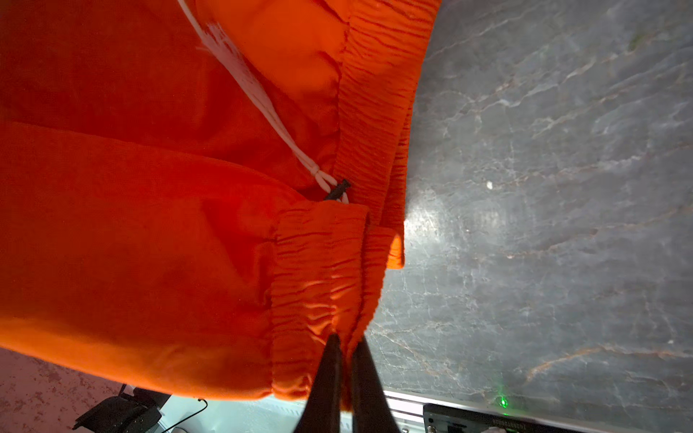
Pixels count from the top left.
pixel (x=488, y=386) distance to camera: 28 centimetres
pixel (x=559, y=141) range from camera: 16 centimetres
pixel (x=587, y=324) vs pixel (x=383, y=406) nearer: pixel (x=383, y=406)
lens-to-pixel (x=587, y=51) distance: 14 centimetres
camera-to-pixel (x=520, y=289) distance: 22 centimetres
